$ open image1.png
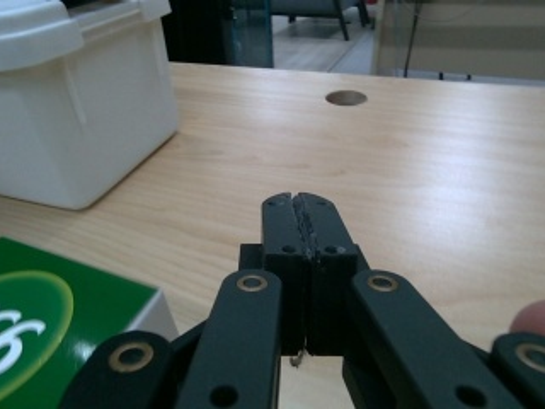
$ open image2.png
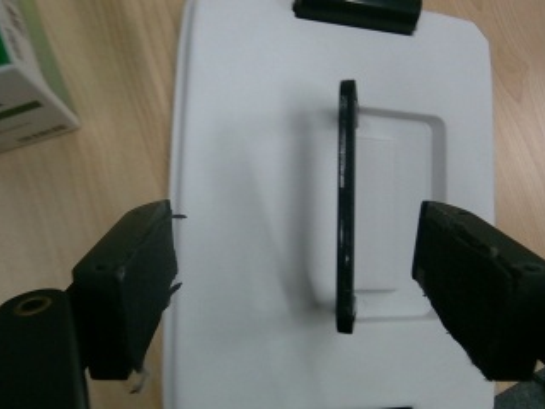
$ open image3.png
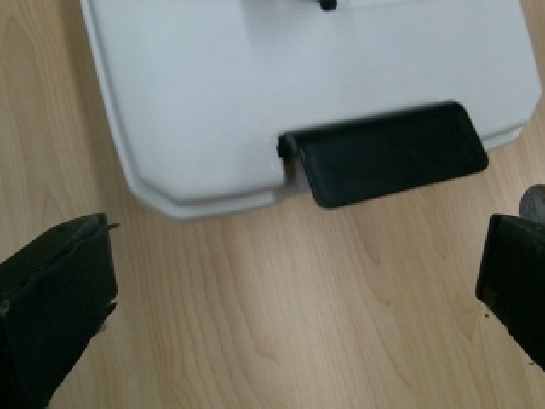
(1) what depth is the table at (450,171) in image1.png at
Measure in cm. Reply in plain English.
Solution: It's 31.0 centimeters away.
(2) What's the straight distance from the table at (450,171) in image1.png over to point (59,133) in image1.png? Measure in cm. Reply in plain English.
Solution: ~30.2 centimeters
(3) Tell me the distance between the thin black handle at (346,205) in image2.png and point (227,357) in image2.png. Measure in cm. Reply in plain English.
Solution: Around 8.8 centimeters.
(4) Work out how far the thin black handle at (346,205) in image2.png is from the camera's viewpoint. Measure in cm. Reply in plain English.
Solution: Roughly 15.2 centimeters.
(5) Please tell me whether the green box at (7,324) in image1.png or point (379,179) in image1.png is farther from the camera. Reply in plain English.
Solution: The more distant is point (379,179) in image1.png.
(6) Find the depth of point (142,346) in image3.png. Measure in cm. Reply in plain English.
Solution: About 25.2 centimeters from the camera.
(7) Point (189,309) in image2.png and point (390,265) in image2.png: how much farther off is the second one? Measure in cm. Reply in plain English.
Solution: Point (390,265) in image2.png sits 3.0 centimeters further back.
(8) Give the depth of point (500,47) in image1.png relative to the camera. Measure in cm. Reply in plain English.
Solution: About 130.8 centimeters from the camera.
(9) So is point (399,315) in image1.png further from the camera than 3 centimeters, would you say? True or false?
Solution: True.
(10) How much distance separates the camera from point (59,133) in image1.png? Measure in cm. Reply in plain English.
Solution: Around 25.1 centimeters.
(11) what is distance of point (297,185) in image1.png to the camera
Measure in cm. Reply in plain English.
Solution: Around 30.6 centimeters.
